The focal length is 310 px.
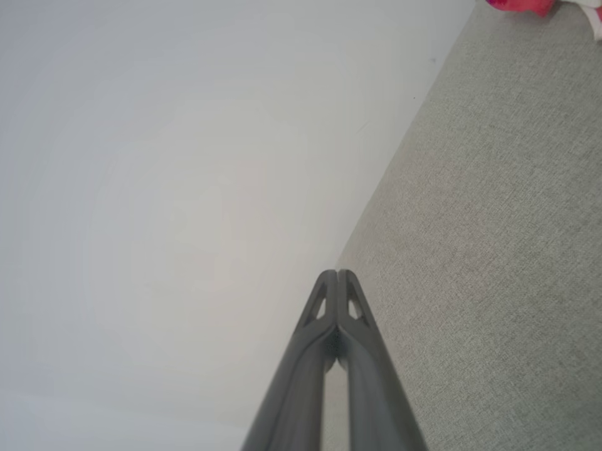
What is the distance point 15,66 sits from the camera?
46.8 centimetres

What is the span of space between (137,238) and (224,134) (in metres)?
0.271

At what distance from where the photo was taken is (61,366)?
778 millimetres

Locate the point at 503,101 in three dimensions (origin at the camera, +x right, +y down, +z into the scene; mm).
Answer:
(144, -89, 206)

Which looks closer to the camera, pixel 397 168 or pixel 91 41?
pixel 397 168

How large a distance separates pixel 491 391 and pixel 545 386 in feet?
0.100

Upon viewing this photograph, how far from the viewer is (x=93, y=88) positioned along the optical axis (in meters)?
0.491

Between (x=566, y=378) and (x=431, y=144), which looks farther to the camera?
(x=431, y=144)

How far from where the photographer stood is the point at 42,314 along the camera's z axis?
2.295ft

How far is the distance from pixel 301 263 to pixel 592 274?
562mm

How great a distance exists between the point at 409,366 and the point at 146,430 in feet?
3.416

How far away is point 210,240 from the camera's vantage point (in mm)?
617

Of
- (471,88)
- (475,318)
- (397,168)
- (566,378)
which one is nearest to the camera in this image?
(566,378)

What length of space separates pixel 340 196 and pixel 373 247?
11.40 inches

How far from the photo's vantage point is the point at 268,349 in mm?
770

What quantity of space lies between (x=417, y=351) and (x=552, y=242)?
0.381 feet

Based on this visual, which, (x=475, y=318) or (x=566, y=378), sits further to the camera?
(x=475, y=318)

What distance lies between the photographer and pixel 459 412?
166 mm

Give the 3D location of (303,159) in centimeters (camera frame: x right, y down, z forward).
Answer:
(0.5, -12.1, 56.8)

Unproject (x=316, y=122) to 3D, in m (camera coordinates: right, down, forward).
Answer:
(0.028, -0.180, 0.541)

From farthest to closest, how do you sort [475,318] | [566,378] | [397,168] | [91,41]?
1. [91,41]
2. [397,168]
3. [475,318]
4. [566,378]

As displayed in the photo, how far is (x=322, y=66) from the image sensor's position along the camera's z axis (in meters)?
0.505

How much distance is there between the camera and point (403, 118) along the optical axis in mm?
546
